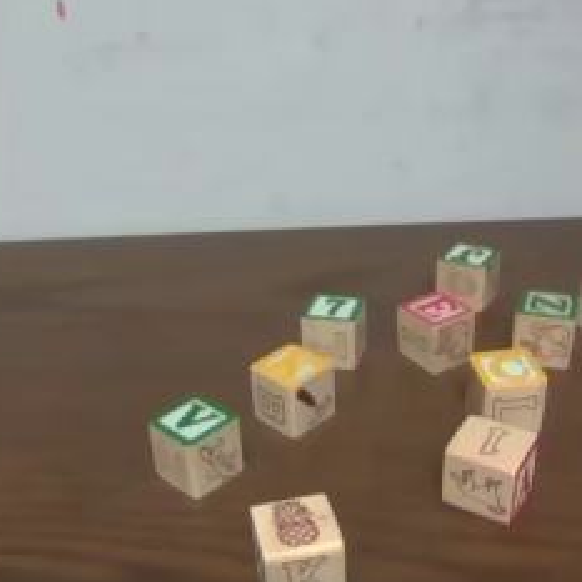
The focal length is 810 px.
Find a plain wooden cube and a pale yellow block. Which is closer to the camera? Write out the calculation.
Plain wooden cube: at (300, 553), depth ~ 29.1 cm
Pale yellow block: at (505, 398), depth ~ 36.8 cm
Compare the depths: 29.1 < 36.8
Answer: plain wooden cube
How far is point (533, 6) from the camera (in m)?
0.526
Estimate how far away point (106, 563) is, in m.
0.336
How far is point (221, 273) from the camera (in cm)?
56.4
